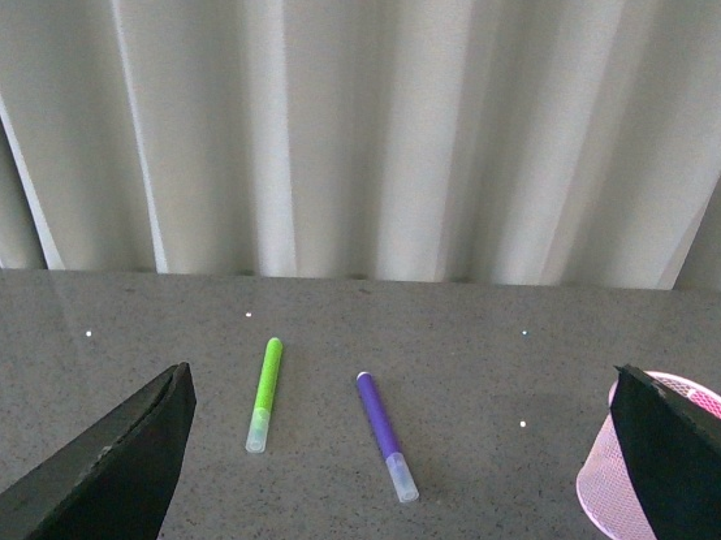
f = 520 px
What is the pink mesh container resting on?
It is resting on the dark grey speckled surface.

Give the depth of the point at [696, 493] relative to the camera.
The point at [696, 493] sits about 3.1 inches away.

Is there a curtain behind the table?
Yes, a pale curtain hangs behind the dark surface.

How far is the purple pen @ [387, 433] from the point at [419, 519]?
Roughly 2.9 inches.

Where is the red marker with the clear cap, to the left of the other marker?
The marker on the left is green, not red.

the depth at the purple pen @ [387, 433]?
Depth: 17.0 inches.

